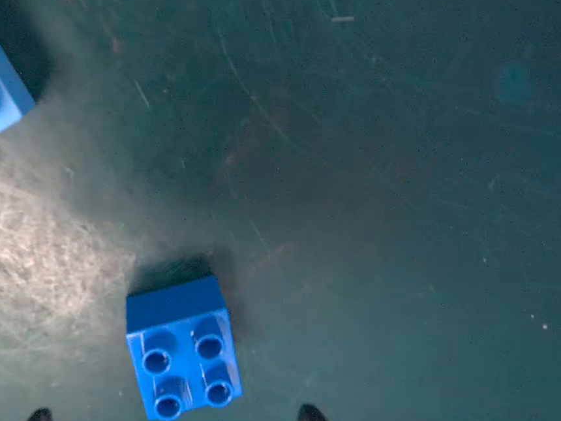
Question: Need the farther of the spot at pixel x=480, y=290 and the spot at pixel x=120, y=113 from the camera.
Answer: The spot at pixel x=480, y=290.

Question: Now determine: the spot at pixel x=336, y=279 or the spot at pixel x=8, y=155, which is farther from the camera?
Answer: The spot at pixel x=336, y=279.

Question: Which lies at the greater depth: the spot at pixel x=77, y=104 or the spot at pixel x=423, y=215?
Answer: The spot at pixel x=423, y=215.

